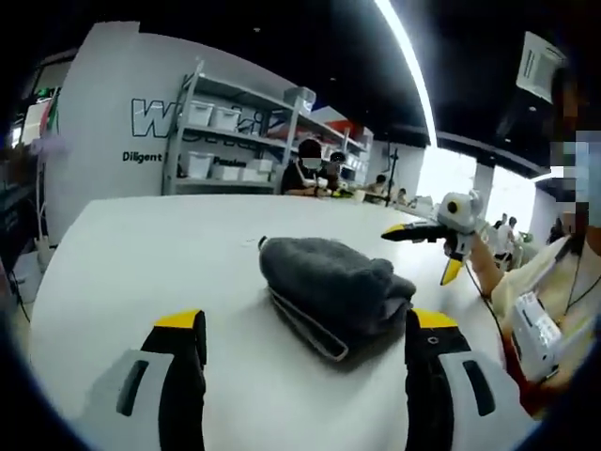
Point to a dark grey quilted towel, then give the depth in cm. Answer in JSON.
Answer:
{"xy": [331, 289], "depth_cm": 17.8}

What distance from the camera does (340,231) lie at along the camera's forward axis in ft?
2.339

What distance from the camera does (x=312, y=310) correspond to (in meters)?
0.193

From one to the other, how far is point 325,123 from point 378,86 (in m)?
1.626

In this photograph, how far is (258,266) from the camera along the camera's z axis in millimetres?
357

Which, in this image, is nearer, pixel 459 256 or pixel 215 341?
pixel 215 341

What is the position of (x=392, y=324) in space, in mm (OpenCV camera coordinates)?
(105, 116, 198)

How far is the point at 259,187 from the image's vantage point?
304.6 centimetres

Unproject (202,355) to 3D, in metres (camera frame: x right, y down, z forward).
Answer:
(-0.051, 0.064, 0.074)

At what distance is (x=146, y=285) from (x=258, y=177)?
2.488 m

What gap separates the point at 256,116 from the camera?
2.804 meters

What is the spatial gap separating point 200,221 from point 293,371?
50.4cm

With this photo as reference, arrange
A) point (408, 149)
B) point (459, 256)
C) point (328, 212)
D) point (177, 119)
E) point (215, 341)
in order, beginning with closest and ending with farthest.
point (215, 341) < point (459, 256) < point (328, 212) < point (177, 119) < point (408, 149)

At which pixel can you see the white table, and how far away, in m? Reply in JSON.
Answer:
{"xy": [141, 254], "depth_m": 0.281}

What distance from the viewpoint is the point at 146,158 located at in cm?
172.8

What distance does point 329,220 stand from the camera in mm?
857

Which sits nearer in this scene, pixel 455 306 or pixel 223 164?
pixel 455 306

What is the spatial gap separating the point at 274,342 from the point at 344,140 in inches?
163.37

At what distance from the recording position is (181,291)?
232 mm
